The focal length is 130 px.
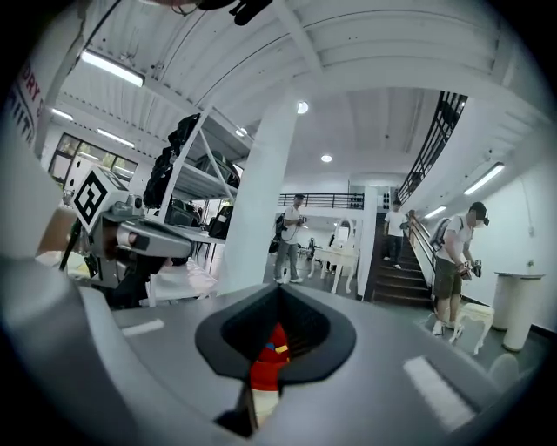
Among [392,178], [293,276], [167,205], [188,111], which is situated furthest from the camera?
[392,178]

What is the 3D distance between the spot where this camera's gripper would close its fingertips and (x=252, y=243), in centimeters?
79.0

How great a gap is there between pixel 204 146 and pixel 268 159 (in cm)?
45.3

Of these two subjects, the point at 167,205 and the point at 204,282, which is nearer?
the point at 167,205

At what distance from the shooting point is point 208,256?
3.048 metres

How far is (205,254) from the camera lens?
2917 mm

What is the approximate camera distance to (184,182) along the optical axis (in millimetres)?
1033

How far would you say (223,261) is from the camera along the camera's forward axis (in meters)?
0.862

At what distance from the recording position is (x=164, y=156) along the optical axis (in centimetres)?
99.9

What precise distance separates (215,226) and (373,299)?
2.628 meters

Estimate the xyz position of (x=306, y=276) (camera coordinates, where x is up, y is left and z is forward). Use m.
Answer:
(-1.407, -0.624, 3.060)

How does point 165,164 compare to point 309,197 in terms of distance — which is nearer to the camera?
point 165,164

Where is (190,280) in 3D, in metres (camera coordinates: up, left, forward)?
(-0.515, 0.767, 0.914)

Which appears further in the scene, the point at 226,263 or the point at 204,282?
the point at 204,282

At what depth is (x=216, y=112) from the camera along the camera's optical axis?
0.732 meters

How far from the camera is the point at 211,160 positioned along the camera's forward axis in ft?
2.558

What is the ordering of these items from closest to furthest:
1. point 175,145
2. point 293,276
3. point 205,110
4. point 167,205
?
point 167,205, point 205,110, point 175,145, point 293,276

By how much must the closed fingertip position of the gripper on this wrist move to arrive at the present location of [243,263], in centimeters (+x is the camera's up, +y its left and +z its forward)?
(-23.3, 24.2, 70.7)

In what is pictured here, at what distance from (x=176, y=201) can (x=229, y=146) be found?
736 millimetres

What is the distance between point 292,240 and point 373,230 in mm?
1520

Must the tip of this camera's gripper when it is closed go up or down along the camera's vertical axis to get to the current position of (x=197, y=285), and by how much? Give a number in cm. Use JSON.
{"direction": "down", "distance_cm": 48.3}

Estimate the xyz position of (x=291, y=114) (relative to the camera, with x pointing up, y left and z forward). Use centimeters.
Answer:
(104.6, -10.4, 110.3)

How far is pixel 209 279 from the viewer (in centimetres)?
107.4

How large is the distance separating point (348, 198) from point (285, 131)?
566.9cm

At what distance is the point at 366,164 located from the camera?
470.9cm

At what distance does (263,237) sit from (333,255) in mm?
1858

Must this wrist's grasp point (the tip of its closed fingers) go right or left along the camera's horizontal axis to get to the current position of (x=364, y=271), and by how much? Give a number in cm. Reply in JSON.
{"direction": "right", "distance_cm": 151.7}
